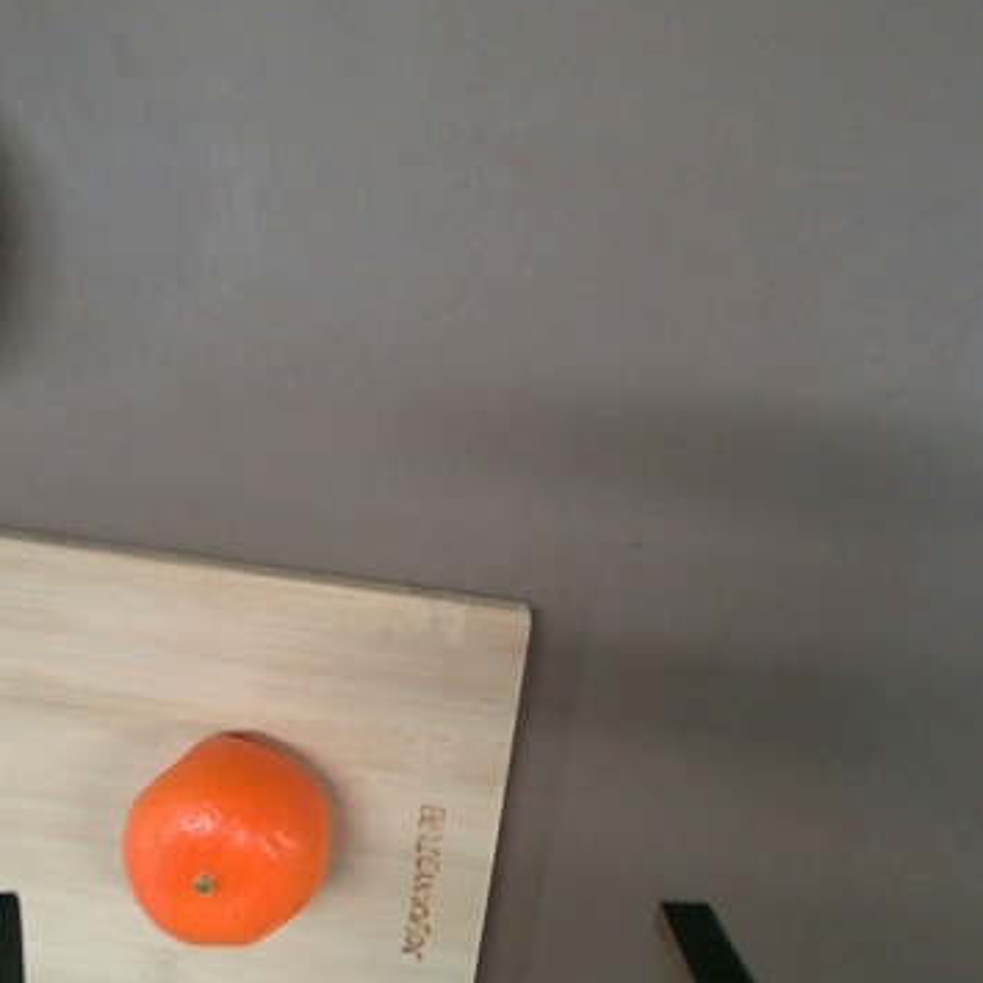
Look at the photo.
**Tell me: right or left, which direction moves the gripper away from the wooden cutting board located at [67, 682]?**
right

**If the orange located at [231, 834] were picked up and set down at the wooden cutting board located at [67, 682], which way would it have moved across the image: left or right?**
left

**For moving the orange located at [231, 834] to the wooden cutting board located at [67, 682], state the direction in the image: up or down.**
up

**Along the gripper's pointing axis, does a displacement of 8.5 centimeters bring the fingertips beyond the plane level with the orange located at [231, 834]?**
No.

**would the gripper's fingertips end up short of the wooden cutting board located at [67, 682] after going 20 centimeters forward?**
Yes.

